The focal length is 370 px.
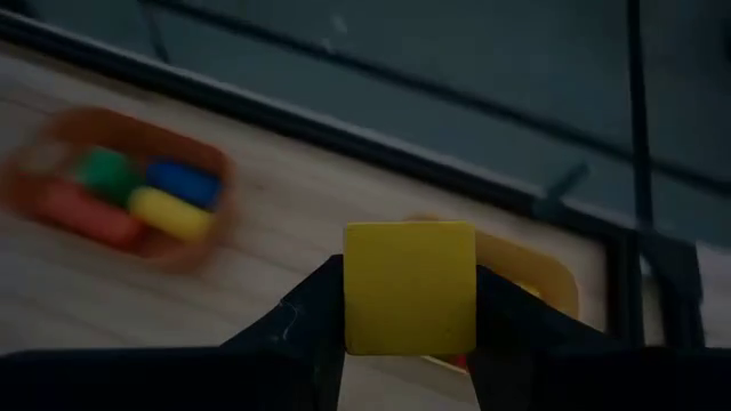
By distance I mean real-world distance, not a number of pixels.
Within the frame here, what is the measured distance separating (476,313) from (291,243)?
0.270 meters

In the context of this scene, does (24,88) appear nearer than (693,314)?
No

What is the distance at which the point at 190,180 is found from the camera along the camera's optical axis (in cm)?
31.9

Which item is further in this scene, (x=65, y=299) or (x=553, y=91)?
(x=553, y=91)

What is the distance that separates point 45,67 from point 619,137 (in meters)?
1.948

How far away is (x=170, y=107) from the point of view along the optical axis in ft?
1.279

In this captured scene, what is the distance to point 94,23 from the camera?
1559 mm

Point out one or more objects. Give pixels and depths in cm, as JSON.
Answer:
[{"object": "yellow bin", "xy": [546, 280], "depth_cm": 30.8}]

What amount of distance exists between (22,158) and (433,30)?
186.1 centimetres

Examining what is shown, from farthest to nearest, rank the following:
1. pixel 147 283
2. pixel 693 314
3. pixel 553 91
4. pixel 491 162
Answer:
pixel 553 91
pixel 491 162
pixel 693 314
pixel 147 283

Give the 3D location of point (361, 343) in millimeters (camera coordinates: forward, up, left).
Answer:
(85, -31, 2)

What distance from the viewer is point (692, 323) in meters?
0.332

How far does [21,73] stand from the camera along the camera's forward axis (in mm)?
386

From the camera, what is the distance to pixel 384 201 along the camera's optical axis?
37.0cm

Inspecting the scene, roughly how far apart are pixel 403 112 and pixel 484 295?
1.544 metres

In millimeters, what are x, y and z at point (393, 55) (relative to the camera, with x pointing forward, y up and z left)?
(1715, 704, -114)

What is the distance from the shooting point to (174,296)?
30.4 centimetres

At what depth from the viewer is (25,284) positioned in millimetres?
293
